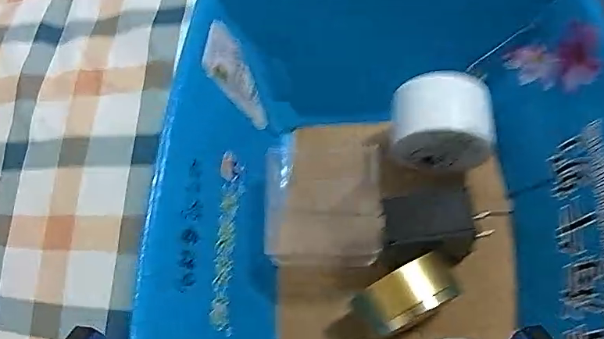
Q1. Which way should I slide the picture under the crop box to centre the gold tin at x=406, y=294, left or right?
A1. left

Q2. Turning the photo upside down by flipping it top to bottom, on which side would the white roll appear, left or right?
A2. right

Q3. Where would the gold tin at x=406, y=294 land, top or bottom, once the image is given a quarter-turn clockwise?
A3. bottom

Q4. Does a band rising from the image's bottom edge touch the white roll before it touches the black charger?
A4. no

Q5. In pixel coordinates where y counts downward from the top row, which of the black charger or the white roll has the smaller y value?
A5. the white roll

